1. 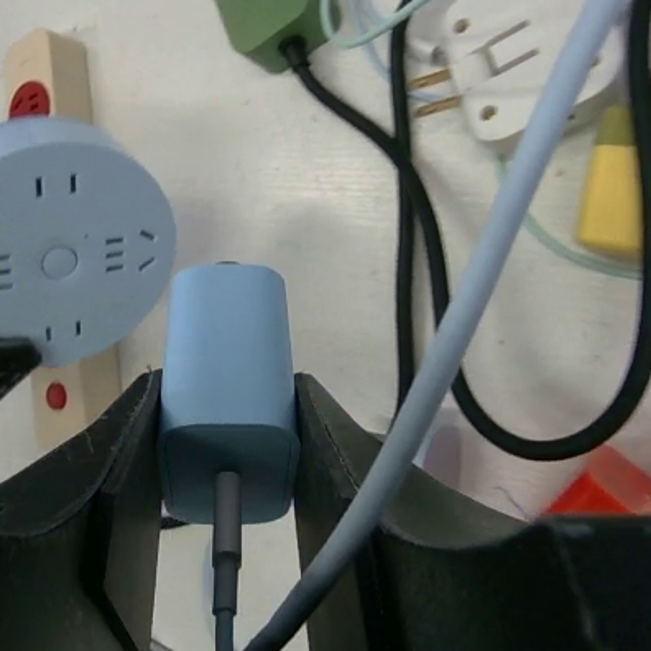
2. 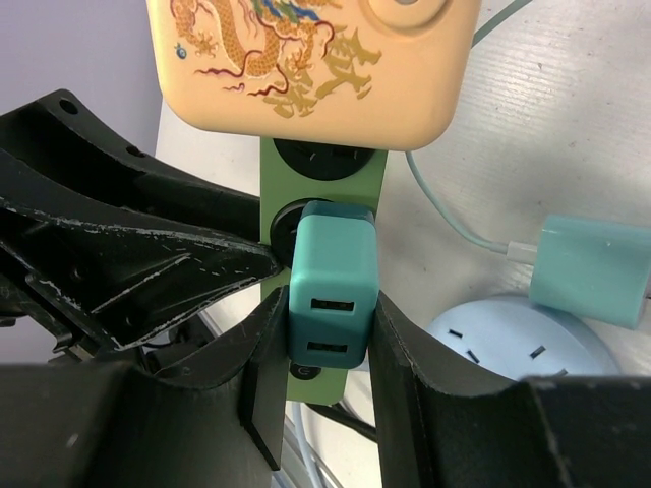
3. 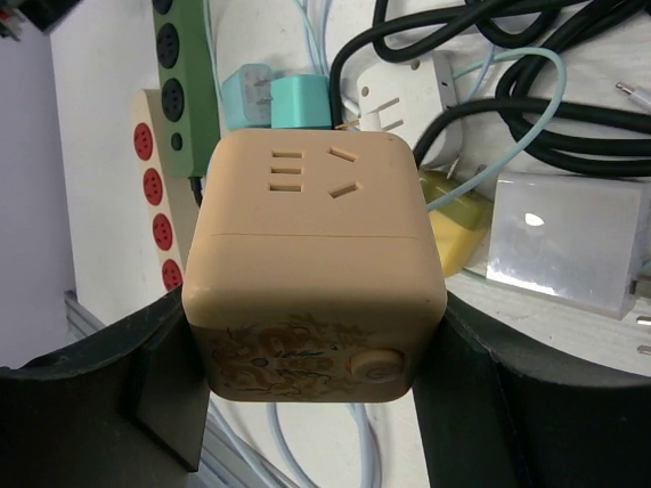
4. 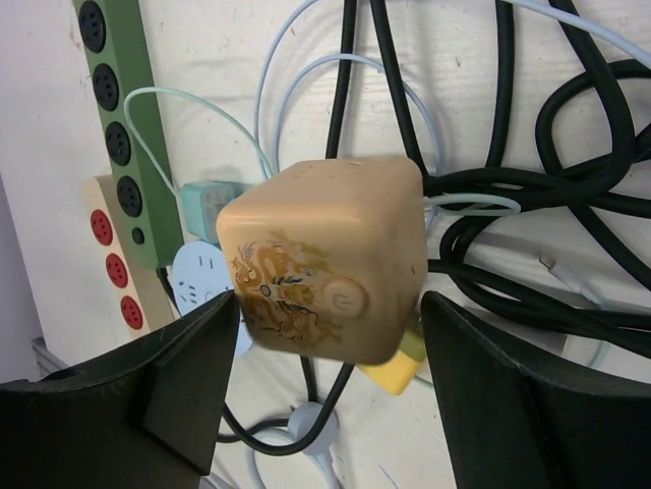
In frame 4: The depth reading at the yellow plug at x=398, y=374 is 0.23 metres.
